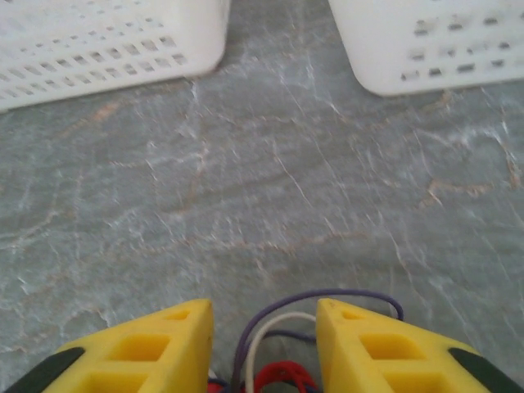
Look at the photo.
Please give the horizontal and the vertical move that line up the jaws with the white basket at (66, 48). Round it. 10 centimeters left and 7 centimeters up
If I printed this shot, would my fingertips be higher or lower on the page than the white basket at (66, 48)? lower
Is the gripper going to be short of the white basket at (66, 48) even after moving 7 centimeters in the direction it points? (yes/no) yes
